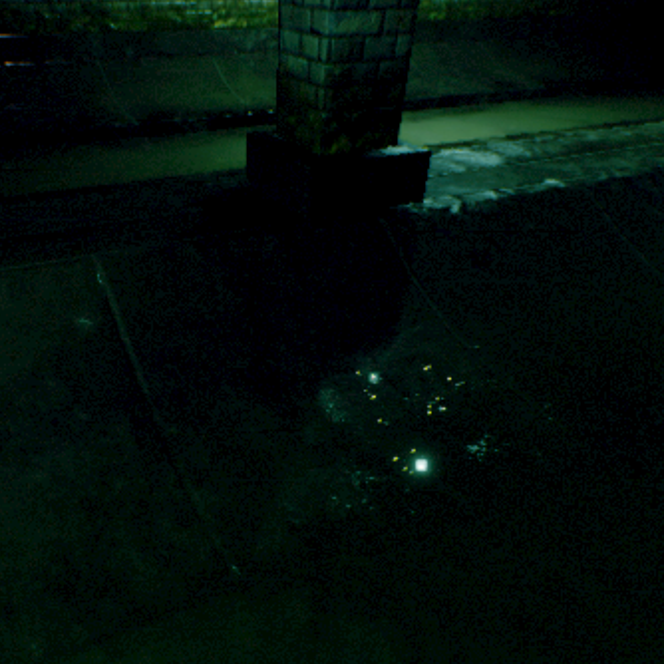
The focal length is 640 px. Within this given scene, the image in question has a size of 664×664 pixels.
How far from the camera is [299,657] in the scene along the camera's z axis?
153 centimetres

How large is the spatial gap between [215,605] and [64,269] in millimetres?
1338

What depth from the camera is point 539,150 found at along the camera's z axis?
409 cm

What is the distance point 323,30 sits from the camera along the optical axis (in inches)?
103

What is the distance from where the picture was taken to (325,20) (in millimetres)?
2601

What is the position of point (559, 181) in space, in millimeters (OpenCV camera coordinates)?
(1125, -748, 3531)

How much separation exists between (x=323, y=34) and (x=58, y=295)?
1.46 m

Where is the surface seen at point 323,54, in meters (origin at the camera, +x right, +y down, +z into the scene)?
(-0.06, -1.10, 2.66)

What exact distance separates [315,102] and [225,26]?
5.24 metres

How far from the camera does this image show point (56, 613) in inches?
55.2

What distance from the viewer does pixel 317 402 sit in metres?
2.18

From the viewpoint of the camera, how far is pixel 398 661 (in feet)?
5.11

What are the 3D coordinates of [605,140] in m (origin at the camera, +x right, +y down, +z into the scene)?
(1.66, -1.18, 4.39)

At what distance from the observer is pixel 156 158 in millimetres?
5275

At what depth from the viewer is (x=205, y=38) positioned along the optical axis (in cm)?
710

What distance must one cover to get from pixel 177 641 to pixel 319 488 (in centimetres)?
58
